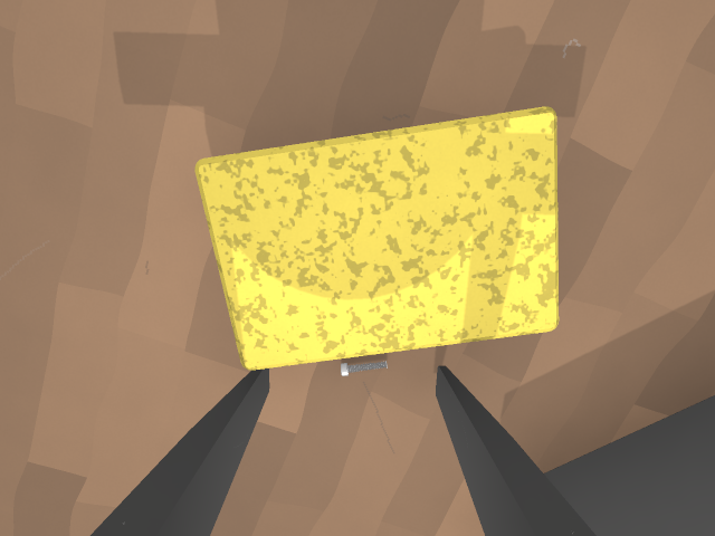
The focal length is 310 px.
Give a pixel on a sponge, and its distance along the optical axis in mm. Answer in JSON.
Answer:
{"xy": [388, 238], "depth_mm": 84}

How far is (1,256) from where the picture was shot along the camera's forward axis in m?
0.111

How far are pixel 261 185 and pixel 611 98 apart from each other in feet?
0.375

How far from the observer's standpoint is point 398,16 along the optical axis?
0.096 meters

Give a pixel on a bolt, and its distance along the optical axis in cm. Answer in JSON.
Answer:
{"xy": [361, 367], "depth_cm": 11.6}

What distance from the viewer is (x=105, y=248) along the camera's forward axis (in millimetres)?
111

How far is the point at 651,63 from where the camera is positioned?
0.098 metres

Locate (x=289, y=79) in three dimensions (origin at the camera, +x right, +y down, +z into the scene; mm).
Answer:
(-22, -61, 99)

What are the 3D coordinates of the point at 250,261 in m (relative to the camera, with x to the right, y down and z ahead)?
(-0.029, -0.002, 0.085)

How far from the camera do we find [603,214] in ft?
0.355

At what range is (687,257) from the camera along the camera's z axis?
0.365ft

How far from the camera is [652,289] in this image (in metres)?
0.114

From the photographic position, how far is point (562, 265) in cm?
11.2

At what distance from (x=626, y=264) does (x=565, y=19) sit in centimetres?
8.4

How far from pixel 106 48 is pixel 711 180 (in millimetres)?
204

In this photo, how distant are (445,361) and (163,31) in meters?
0.147
